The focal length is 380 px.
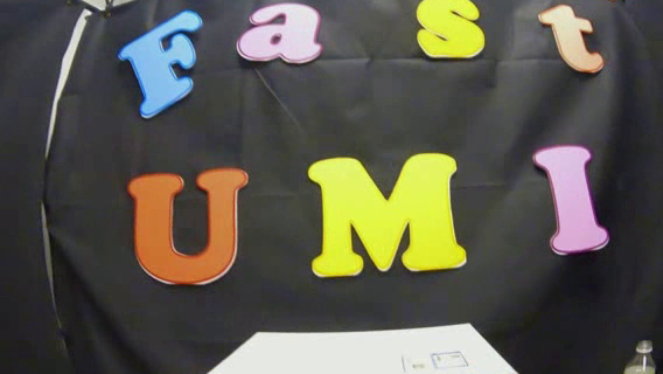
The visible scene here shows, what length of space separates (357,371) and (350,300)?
0.363m

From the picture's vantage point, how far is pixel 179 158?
32.93 inches

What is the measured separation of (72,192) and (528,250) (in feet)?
3.664

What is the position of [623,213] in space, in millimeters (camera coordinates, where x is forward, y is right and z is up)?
(721, 724, -53)

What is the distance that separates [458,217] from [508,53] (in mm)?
540

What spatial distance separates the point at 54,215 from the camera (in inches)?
30.59

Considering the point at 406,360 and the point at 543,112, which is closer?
the point at 406,360

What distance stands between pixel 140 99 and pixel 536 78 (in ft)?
3.336

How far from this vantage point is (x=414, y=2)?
90.9 centimetres

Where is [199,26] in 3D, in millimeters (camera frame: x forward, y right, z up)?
(903, -372, 509)

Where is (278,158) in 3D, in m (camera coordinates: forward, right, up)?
(0.836, -0.120, 0.074)

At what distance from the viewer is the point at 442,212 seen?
800mm

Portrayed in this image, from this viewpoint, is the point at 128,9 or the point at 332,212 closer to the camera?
the point at 332,212

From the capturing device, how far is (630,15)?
0.787 metres

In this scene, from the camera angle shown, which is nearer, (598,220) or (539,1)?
(598,220)

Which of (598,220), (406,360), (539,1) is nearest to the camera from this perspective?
(406,360)

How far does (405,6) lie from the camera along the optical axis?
0.908 meters

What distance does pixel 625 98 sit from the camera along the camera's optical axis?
75.7cm

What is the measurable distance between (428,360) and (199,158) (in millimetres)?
688

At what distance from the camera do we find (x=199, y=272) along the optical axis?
779 mm

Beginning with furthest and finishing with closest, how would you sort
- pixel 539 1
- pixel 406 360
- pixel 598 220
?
pixel 539 1 → pixel 598 220 → pixel 406 360

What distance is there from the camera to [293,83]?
2.849 feet

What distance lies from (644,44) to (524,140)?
0.602 meters
